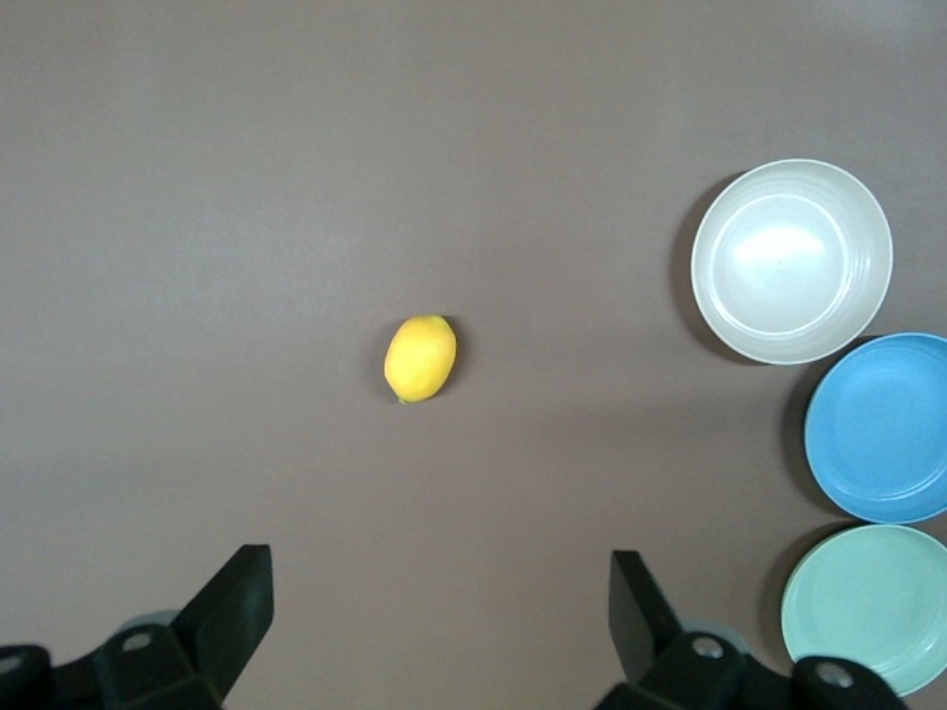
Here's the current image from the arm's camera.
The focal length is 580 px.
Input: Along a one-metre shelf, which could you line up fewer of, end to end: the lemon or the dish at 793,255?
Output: The dish
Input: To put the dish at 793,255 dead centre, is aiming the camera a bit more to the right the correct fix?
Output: Yes
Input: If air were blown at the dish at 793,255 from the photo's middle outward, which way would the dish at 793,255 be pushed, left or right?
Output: Right
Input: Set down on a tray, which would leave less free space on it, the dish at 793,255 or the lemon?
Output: The dish
